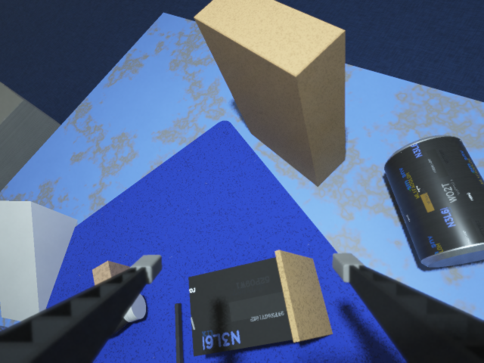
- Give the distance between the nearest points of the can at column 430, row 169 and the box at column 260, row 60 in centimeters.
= 4.8
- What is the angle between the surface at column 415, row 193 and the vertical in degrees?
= 43
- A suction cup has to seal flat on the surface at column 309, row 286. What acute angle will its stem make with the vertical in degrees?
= 71
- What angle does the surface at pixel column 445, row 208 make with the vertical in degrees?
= 71
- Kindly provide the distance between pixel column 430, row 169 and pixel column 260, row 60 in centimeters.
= 18.1
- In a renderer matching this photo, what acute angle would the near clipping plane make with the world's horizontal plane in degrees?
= 31
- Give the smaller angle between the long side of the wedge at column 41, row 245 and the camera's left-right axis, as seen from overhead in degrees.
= 82
